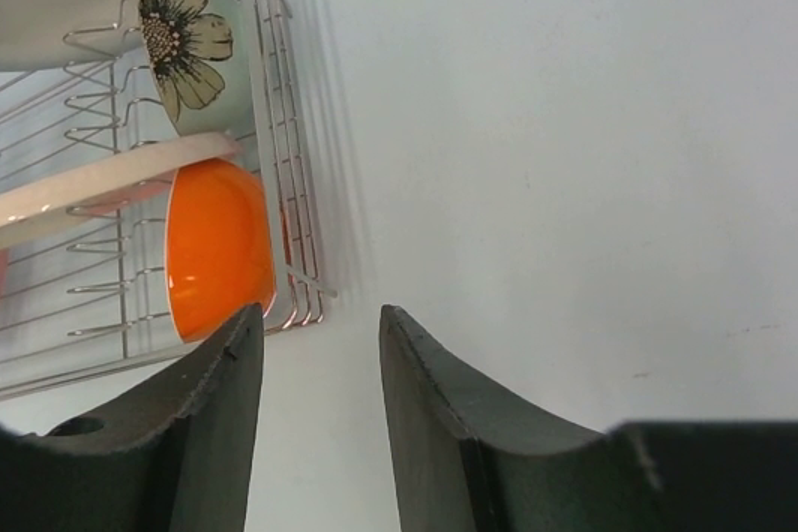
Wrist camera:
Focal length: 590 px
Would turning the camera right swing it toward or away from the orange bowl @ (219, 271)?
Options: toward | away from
away from
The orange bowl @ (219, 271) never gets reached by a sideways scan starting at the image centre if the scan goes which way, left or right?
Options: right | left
right
